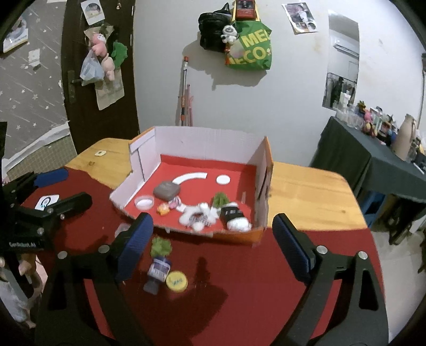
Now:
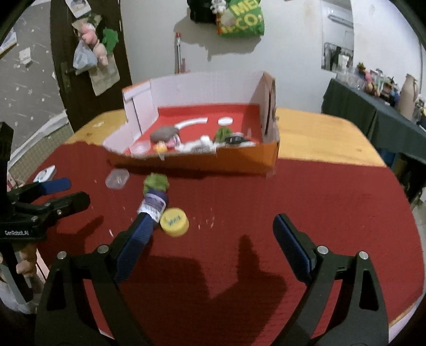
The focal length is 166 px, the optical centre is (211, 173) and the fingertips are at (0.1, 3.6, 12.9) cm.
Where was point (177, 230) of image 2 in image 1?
[179, 290]
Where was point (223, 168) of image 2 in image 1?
[218, 239]
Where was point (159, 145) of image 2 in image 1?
[163, 207]
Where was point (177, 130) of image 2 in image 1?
[178, 188]
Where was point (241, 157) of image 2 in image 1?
[233, 237]
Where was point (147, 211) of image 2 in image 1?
[156, 275]
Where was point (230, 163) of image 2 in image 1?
[224, 238]
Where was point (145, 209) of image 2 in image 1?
[155, 272]
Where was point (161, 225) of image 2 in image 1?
[167, 283]
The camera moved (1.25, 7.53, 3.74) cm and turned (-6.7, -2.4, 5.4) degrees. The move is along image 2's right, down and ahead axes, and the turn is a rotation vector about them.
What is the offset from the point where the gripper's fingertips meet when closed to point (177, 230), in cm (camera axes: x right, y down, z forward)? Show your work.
Same point in image 1: (179, 290)
Lens distortion: too large to triangulate
Depth ≈ 15.0 cm
Right of the camera ≈ -3.3 cm
Down from the camera ≈ 5.5 cm
From the fingertips = (right, down, depth) - fingertips = (-3.3, 5.5, 15.0) - (0.1, 3.6, 12.9) = (-3.4, 1.9, 2.1) cm
Would closing now pinch that exact spot? no
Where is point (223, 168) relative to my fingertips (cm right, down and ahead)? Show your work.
Same point in image 1: (218, 239)
Lens distortion: too large to triangulate
Depth ≈ 20.2 cm
Right of the camera = (x - centre x) · depth / focal length = (223 - 211) · 20.2 / 166 = 1.5 cm
Down from the camera = (y - centre y) · depth / focal length = (168 - 173) · 20.2 / 166 = -0.6 cm
From the fingertips = (right, down, depth) - fingertips = (1.5, -0.6, 20.2) - (0.1, 3.6, 12.9) = (1.4, -4.2, 7.3) cm
Would closing now pinch that exact spot? no
